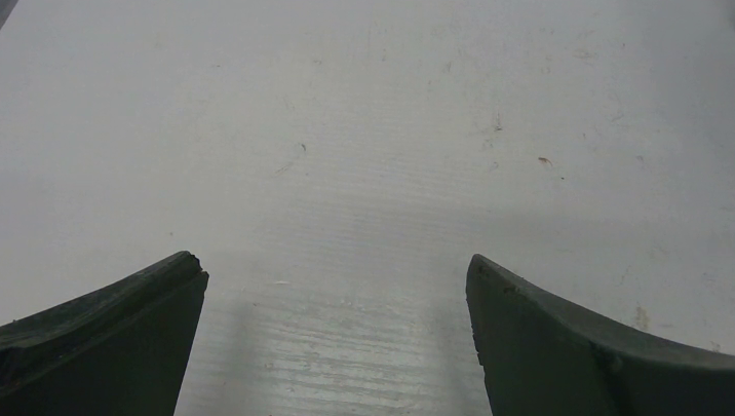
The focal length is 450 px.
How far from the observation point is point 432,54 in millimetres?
244

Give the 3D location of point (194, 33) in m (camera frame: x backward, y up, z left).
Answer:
(-0.251, 0.100, 0.100)

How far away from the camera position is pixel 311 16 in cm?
25.7

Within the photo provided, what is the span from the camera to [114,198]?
20.3cm

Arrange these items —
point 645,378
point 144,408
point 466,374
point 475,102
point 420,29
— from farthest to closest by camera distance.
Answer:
point 420,29 > point 475,102 > point 466,374 > point 144,408 > point 645,378

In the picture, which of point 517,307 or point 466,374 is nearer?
point 517,307

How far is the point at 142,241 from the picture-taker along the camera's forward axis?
194mm

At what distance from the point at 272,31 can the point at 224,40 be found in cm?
2.8

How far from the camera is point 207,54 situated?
0.243m

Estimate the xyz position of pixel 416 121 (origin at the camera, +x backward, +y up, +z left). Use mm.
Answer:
(-225, 43, -24)

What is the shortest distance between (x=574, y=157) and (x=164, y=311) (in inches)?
7.48

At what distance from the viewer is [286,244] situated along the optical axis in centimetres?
19.5

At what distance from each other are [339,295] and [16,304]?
138 millimetres

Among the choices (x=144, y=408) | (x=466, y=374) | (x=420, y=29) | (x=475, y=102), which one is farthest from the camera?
(x=420, y=29)

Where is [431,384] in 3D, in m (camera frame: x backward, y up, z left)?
(-0.170, -0.068, -0.024)

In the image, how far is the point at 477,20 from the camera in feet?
0.840

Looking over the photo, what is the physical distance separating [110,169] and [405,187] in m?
0.144

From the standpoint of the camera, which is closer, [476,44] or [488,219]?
[488,219]

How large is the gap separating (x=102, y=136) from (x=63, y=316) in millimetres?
166

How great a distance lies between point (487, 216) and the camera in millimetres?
202

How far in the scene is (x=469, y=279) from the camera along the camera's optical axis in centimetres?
14.9

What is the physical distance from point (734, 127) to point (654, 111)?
0.037 metres

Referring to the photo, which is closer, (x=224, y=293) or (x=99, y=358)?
(x=99, y=358)
